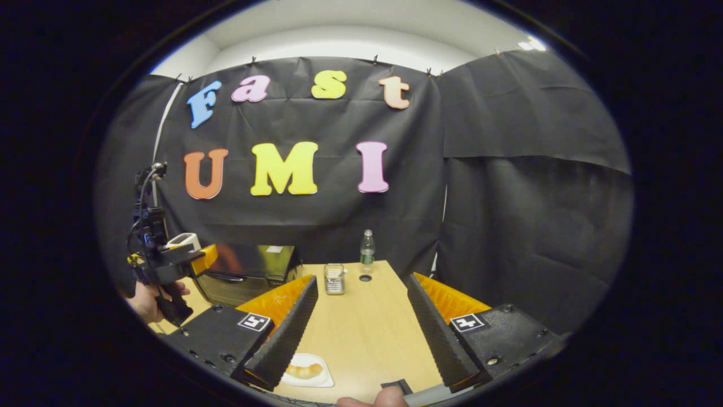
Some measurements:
What depth does the camera see the booth desk at column 367, row 316 at? Answer: 18.7 inches
